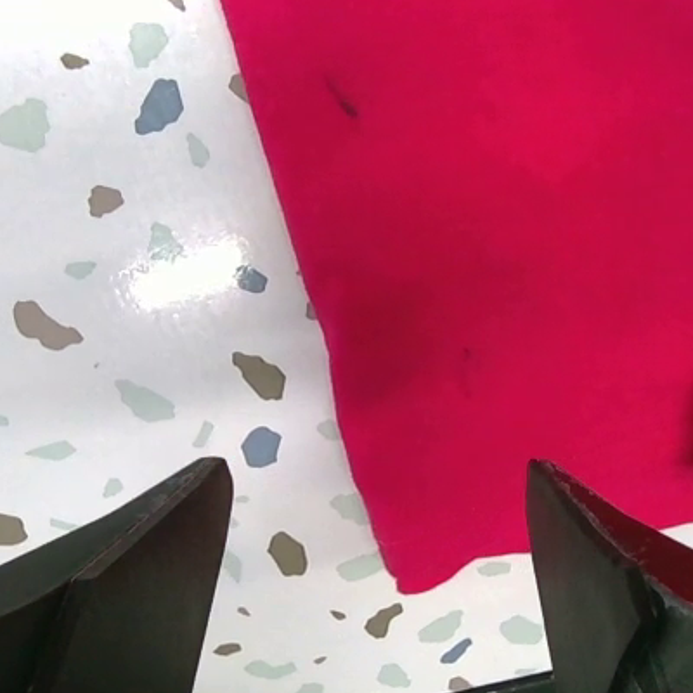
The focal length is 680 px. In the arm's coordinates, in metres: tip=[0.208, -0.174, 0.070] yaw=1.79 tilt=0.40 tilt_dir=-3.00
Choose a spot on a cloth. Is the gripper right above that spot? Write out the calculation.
Cloth: at (615, 191)
Spot straight below the gripper: (376, 359)
Gap right in the image ≈ 0.065 m
Gap up in the image ≈ 0.049 m
Image right, in the arm's axes = (cos(yaw), sin(yaw)) = (cos(1.79), sin(1.79)) = (-0.217, 0.976)
Image up, in the arm's axes = (-sin(yaw), cos(yaw)) = (-0.976, -0.217)
Move = gap right × image right + gap up × image up = 0.065 × (-0.217, 0.976) + 0.049 × (-0.976, -0.217) = (-0.062, 0.053) m
Target = tip + move = (0.208, -0.174) + (-0.062, 0.053) = (0.146, -0.121) m
Length of the move = √((-0.062)² + 0.053²) = 0.082 m
Lined up (within 0.02 m)? 0.082 ≥ 0.02, so no
